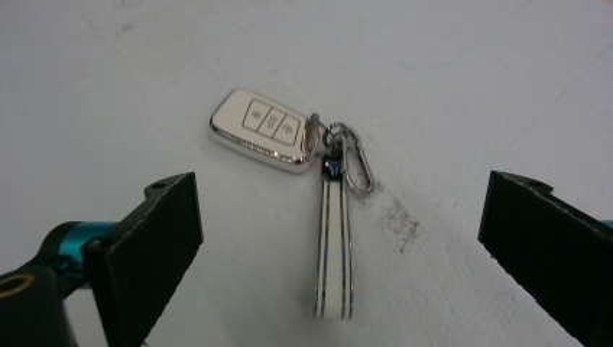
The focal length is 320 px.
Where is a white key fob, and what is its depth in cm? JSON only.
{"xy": [260, 127], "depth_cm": 18.5}
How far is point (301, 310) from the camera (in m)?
0.16
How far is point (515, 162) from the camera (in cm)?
19.7
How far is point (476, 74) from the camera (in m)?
0.23
